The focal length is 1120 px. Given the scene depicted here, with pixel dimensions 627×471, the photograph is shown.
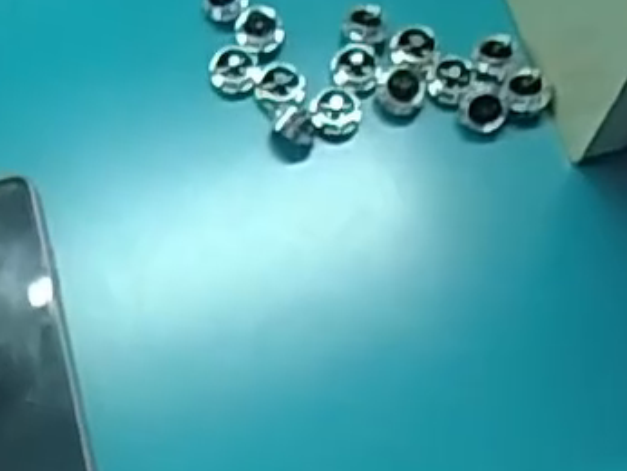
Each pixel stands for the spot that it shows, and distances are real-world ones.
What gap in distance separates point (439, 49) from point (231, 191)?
0.137m

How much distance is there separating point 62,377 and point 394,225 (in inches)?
7.33

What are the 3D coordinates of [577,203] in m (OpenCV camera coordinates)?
(0.138, -0.017, 0.599)

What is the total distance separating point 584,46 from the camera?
60.1 cm

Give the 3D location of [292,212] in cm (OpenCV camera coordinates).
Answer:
(-1.1, -1.2, 59.0)

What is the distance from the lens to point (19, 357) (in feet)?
1.741

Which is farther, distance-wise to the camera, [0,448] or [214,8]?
[214,8]

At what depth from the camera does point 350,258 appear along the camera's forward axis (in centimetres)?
58.1

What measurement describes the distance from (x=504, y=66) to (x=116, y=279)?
235mm

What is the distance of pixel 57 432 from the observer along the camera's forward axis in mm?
521

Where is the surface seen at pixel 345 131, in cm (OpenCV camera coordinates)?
(1.7, -5.5, 59.8)

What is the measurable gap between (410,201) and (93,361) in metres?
0.183

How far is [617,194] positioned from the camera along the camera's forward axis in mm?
600

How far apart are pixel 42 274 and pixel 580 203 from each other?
281 millimetres

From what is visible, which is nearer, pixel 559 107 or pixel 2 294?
pixel 2 294

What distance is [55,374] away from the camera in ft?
1.739

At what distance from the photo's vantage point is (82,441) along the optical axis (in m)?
0.522

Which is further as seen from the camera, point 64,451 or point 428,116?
point 428,116

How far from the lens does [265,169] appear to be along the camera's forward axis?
60.2 centimetres

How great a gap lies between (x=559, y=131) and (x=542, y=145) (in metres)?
0.012

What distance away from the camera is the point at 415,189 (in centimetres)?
59.4
